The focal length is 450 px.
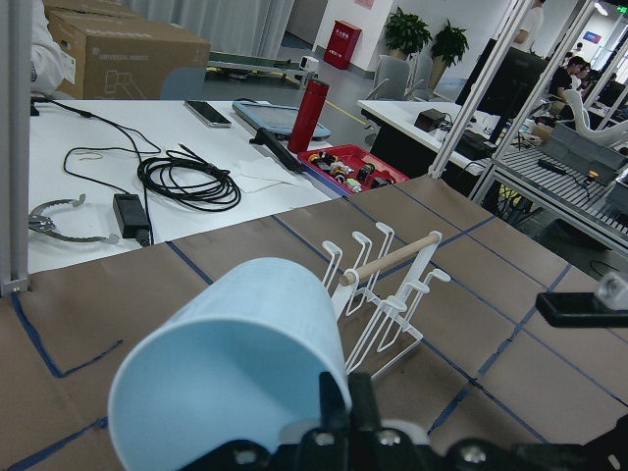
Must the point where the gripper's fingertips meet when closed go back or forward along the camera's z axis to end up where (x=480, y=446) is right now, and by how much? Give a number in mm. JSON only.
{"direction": "back", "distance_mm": 55}

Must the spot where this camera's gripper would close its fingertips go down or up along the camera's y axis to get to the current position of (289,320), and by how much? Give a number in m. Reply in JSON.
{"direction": "up", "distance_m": 0.031}

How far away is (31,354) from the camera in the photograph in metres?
0.496

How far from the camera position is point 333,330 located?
17.4cm

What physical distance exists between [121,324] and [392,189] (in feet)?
2.747

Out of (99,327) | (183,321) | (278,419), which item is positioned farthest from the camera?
(99,327)

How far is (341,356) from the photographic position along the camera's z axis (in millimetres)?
161

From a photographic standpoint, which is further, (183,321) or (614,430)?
(614,430)

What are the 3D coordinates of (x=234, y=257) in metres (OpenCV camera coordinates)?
(-0.137, 0.034, 0.757)

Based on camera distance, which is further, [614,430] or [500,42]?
[500,42]

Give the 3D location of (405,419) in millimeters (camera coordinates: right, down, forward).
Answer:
(118, 241, 603)

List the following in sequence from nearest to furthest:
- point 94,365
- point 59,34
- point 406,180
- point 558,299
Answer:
point 558,299 → point 94,365 → point 406,180 → point 59,34

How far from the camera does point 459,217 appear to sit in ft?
4.040

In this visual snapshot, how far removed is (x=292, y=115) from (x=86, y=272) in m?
1.078

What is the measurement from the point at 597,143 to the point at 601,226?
2.186 ft

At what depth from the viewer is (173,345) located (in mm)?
173

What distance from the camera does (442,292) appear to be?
89.1 centimetres

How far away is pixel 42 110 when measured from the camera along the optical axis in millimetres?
1086

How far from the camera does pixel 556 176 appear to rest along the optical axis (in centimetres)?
200.4

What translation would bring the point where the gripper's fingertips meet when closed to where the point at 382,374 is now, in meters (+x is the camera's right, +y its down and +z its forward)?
(0.082, 0.140, 0.495)

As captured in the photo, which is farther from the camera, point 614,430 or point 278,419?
point 614,430

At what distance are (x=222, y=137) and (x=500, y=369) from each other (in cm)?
94.0

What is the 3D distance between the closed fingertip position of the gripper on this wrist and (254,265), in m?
0.074

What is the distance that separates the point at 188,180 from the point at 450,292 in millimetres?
628

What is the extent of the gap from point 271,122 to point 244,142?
16.3 cm

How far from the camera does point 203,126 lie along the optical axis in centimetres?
132.9

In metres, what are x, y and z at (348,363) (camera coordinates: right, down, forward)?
(0.045, 0.177, 0.640)
